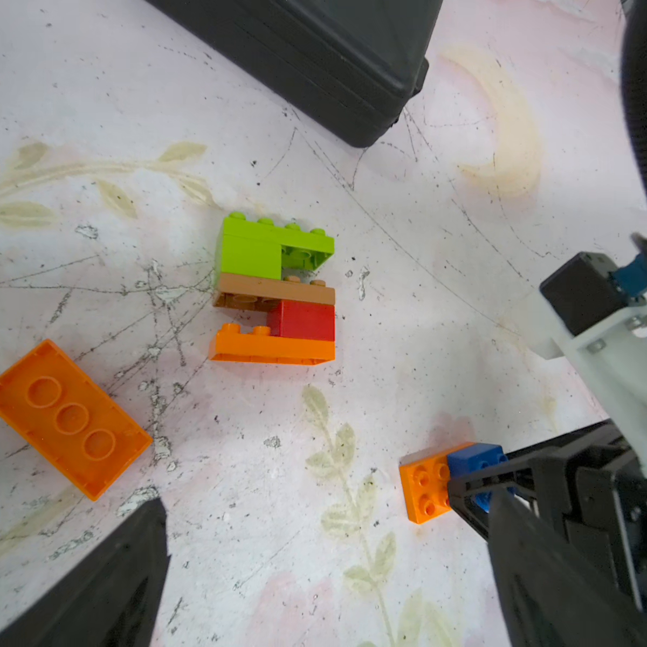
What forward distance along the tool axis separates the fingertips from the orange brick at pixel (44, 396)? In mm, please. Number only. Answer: 66
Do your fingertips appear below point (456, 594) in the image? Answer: nope
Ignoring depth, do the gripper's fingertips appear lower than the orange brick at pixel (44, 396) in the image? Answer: yep
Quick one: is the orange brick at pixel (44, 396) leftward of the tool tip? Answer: yep
